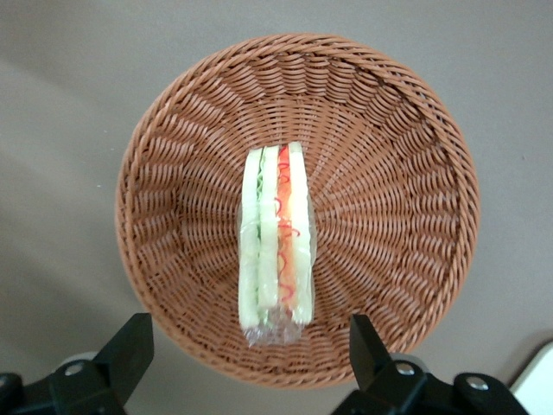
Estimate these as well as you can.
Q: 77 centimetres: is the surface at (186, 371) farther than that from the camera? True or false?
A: False.
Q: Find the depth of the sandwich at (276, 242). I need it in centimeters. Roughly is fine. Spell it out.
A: Twenty-three centimetres.
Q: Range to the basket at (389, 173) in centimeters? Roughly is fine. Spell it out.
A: Thirty centimetres.
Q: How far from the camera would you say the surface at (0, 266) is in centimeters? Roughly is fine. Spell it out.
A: Thirty-four centimetres.
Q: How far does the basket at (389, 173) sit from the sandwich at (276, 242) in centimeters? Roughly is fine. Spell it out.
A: Fourteen centimetres.
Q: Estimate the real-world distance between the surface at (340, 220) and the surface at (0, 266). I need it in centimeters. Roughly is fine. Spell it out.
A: Thirty-five centimetres.
